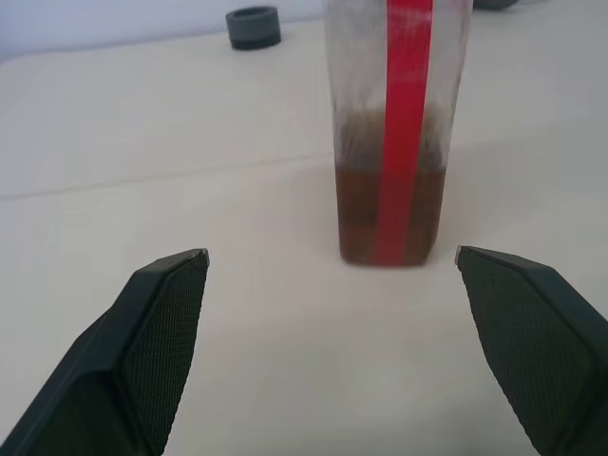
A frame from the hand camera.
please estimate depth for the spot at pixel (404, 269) 16.8 centimetres.
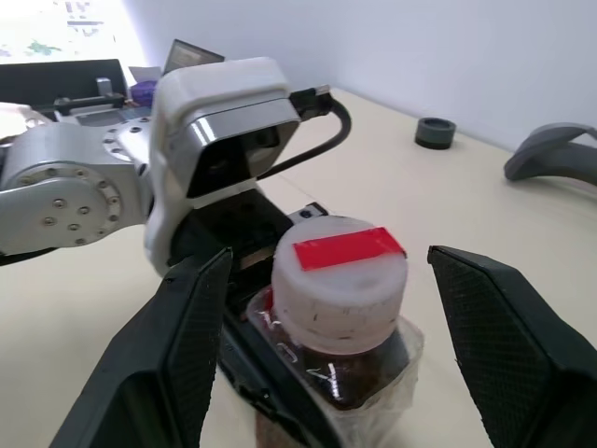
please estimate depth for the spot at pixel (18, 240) 18.7 centimetres.
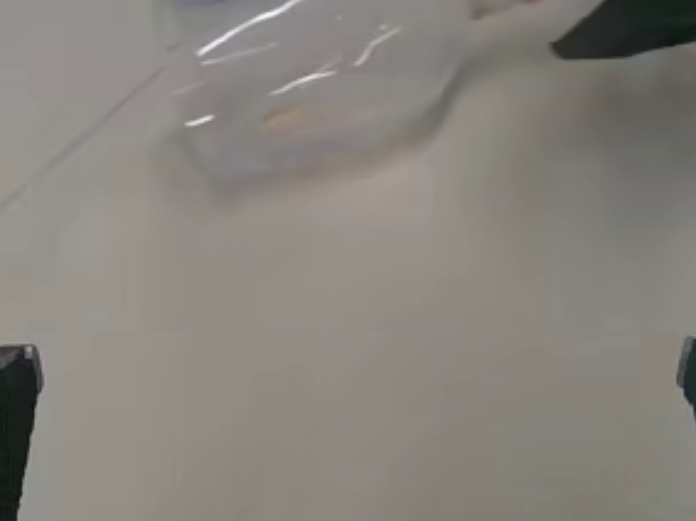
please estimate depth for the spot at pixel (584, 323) 24.3 centimetres.
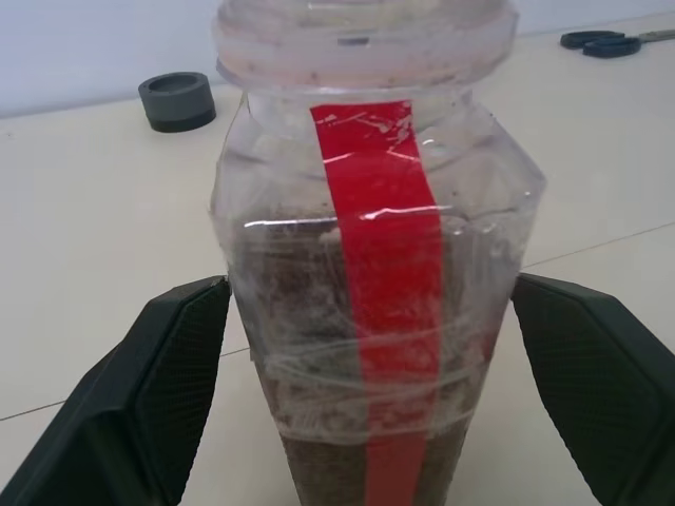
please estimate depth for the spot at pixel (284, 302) 6.7 centimetres.
